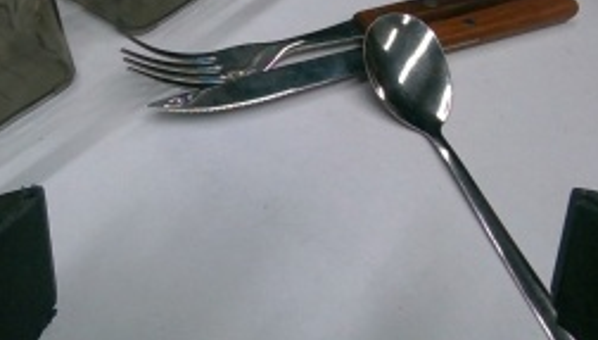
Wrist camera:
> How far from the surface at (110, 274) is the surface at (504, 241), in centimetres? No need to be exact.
13
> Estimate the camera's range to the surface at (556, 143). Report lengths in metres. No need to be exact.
0.21
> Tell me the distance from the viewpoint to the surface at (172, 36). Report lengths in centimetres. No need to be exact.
23
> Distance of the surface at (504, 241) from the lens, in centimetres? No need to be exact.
18
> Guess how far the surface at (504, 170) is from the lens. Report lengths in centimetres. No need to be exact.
20
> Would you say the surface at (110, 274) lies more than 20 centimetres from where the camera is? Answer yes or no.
No.
